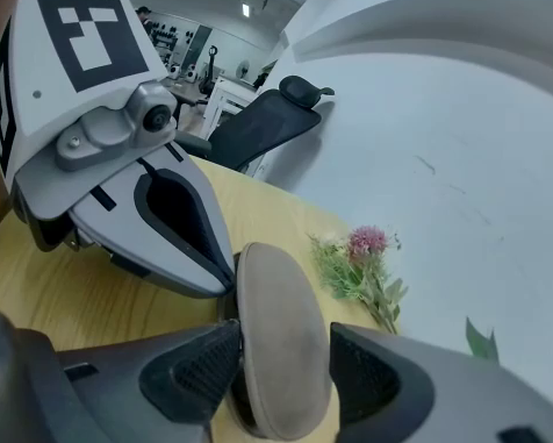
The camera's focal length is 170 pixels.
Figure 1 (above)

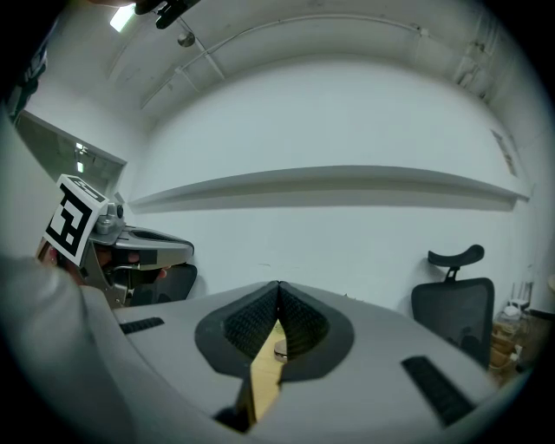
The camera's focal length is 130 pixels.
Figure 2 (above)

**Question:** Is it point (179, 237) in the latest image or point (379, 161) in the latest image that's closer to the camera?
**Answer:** Point (379, 161) in the latest image

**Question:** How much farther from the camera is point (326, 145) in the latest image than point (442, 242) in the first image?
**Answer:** 31.8 centimetres

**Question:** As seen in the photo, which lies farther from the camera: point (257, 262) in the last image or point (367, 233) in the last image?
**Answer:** Point (257, 262) in the last image

